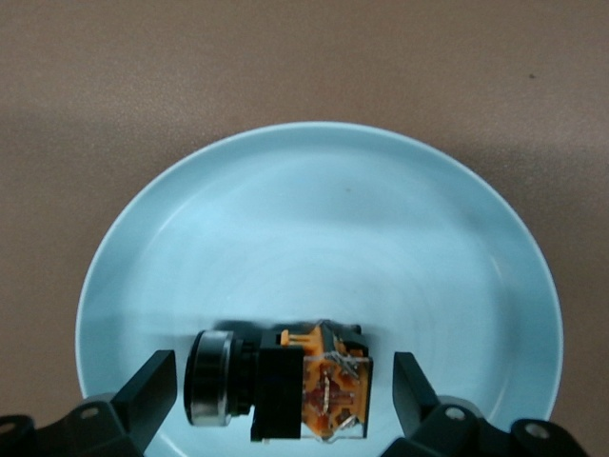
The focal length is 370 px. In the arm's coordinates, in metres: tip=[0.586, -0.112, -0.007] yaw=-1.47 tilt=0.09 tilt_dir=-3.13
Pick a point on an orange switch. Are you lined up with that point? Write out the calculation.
Orange switch: pixel (286, 388)
Going straight down, the gripper lands at: (284, 372)
Offset right in the image ≈ 0.003 m
Offset up in the image ≈ 0.012 m (as if seen from straight overhead; perspective puts the point's pixel below the landing spot)
Image right, in the arm's axes = (cos(yaw), sin(yaw)) = (cos(-1.47), sin(-1.47)) = (0.101, -0.995)
Image up, in the arm's axes = (-sin(yaw), cos(yaw)) = (0.995, 0.101)
Move = offset right × image right + offset up × image up = 0.003 × (0.101, -0.995) + 0.012 × (0.995, 0.101) = (0.012, -0.002) m
New position = tip + move = (0.586, -0.112) + (0.012, -0.002) = (0.598, -0.114) m
Length of the move = √(0.012² + (-0.002)²) = 0.012 m
Lined up (within 0.02 m)? 0.012 < 0.02, so yes
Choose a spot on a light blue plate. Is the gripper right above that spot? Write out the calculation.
Light blue plate: pixel (324, 219)
Going straight down, the gripper lands at: (284, 372)
Offset right in the image ≈ 0.018 m
Offset up in the image ≈ 0.070 m
Image right, in the arm's axes = (cos(yaw), sin(yaw)) = (cos(-1.47), sin(-1.47)) = (0.101, -0.995)
Image up, in the arm's axes = (-sin(yaw), cos(yaw)) = (0.995, 0.101)
Move = offset right × image right + offset up × image up = 0.018 × (0.101, -0.995) + 0.070 × (0.995, 0.101) = (0.071, -0.011) m
New position = tip + move = (0.586, -0.112) + (0.071, -0.011) = (0.657, -0.123) m
Length of the move = √(0.071² + (-0.011)²) = 0.072 m
Lined up (within 0.02 m)? 0.072 ≥ 0.02, so no
